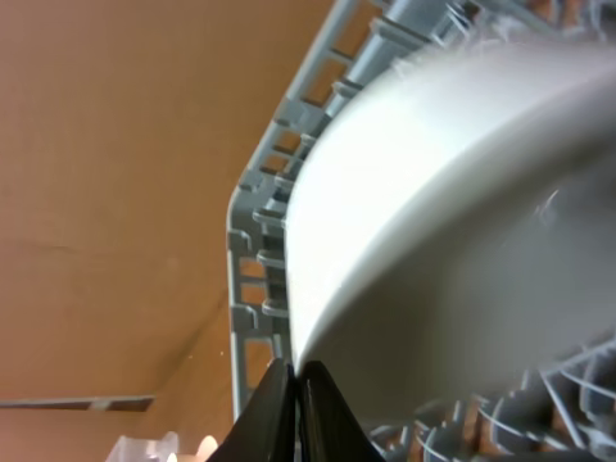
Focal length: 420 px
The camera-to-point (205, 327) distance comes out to 783mm.
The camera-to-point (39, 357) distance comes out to 836mm.
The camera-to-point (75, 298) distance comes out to 692mm.
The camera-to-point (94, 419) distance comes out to 1276mm.
